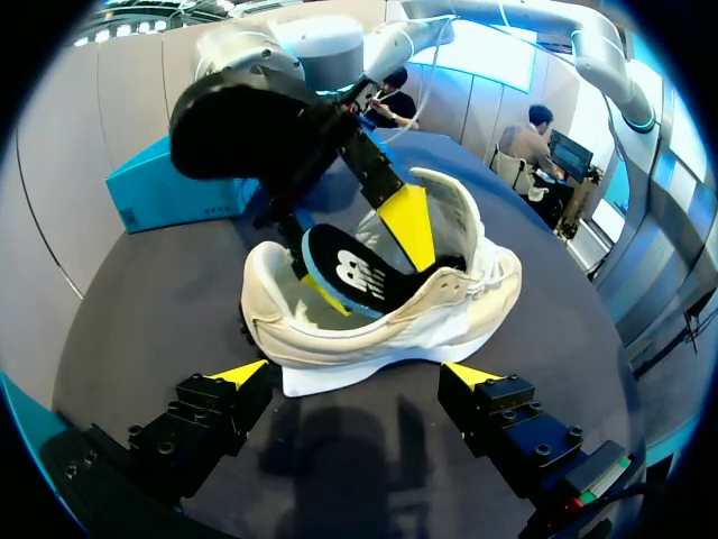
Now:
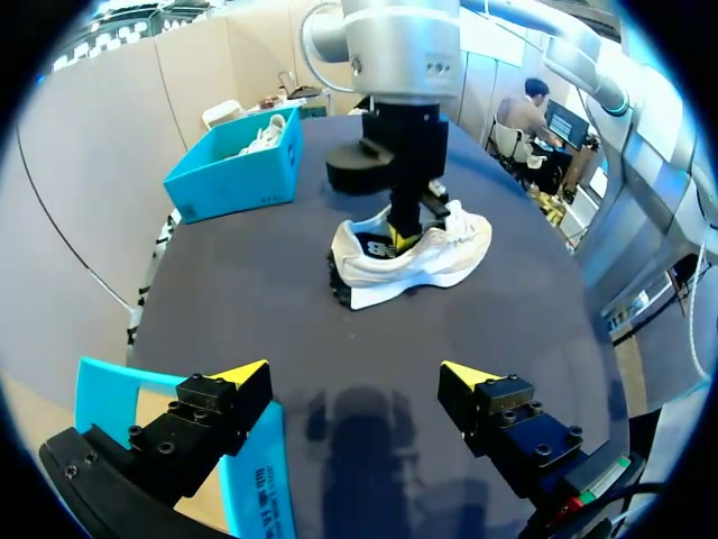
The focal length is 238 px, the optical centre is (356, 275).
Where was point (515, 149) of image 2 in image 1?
[517, 180]
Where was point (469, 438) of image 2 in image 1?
on the gripper
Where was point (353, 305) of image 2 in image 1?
[288, 392]
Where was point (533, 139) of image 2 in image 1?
[535, 170]
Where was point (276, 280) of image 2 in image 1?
[192, 326]
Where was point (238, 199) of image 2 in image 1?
[180, 208]
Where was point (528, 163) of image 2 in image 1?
[530, 195]
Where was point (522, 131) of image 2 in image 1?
[525, 161]
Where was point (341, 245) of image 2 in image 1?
[250, 296]
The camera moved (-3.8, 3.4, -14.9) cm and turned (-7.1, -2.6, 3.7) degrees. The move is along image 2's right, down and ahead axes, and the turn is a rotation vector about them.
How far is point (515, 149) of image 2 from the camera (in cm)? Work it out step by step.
Same point in image 1: (517, 180)
Lens distortion: too large to triangulate
Depth ≈ 148.6 cm
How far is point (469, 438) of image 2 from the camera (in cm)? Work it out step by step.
Same point in image 1: it moves with the camera, so can't triangulate
Depth ≈ 6.6 cm
